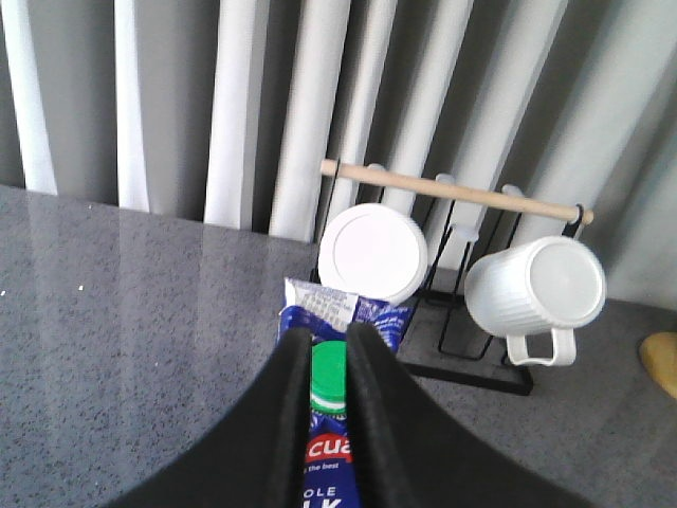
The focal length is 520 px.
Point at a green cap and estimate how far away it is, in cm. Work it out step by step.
Position in the image: (328, 385)
Opposite edges: (328, 341), (328, 413)
Size in the image = 413 - 341 = 72 px
True size ≈ 3.1 cm
Depth = focal length × true size / size in the image = 520 × 3.1 / 72 = 22.4 cm
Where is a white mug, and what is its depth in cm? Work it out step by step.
Position in the image: (540, 286)
Opposite edges: (479, 325), (605, 285)
Size in the image = √((605 - 479)² + (325 - 285)²) = 132 px
True size ≈ 11.1 cm
Depth = focal length × true size / size in the image = 520 × 11.1 / 132 = 43.7 cm
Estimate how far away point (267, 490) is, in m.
0.06
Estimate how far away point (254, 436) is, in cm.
7.1
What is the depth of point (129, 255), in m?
0.58
